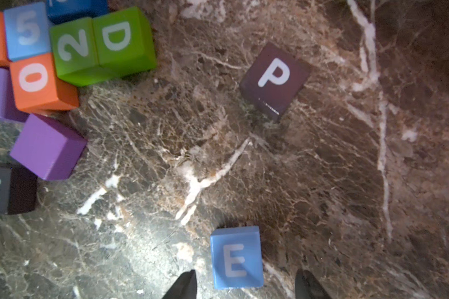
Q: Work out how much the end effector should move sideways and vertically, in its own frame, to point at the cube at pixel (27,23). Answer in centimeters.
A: Left 13.8 centimeters / up 11.4 centimeters.
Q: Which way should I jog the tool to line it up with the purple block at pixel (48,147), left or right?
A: Left.
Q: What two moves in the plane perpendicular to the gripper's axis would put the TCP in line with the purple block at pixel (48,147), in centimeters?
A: Left 12.4 centimeters / up 4.8 centimeters.
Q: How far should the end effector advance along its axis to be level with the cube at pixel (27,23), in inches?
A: 3.3 inches.
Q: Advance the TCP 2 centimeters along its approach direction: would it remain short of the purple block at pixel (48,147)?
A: Yes.
